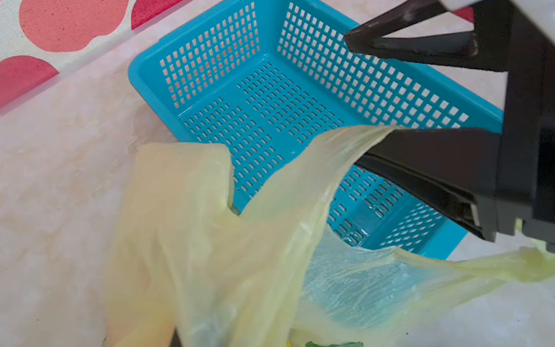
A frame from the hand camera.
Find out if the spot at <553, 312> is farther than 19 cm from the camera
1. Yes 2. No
1
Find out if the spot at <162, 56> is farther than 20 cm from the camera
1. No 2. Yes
2
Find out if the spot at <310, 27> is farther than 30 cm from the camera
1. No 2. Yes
2
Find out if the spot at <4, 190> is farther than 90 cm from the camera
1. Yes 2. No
2
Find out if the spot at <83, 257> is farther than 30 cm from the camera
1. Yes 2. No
1
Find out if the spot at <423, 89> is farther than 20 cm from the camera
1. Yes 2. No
1
